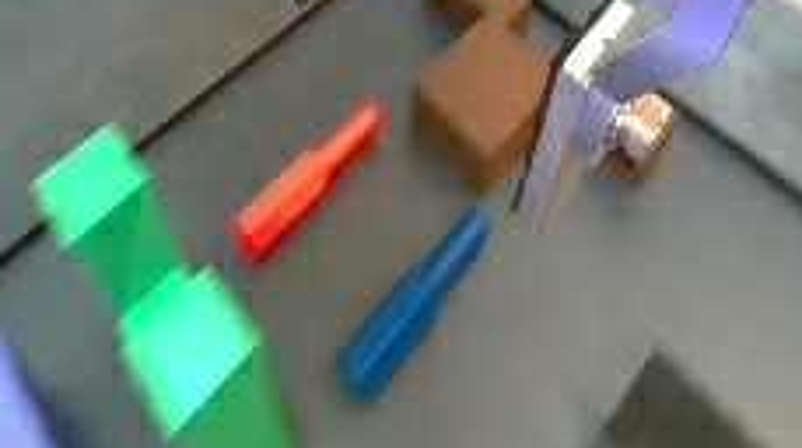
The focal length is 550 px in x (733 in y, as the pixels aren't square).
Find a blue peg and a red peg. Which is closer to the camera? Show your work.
Blue peg: pixel (411, 306), depth ≈ 26.9 cm
Red peg: pixel (306, 183), depth ≈ 30.7 cm
Comparison: 26.9 < 30.7
Closer to the camera: blue peg
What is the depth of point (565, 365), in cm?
27.6
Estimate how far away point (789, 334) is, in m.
0.283
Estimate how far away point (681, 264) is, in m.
0.302
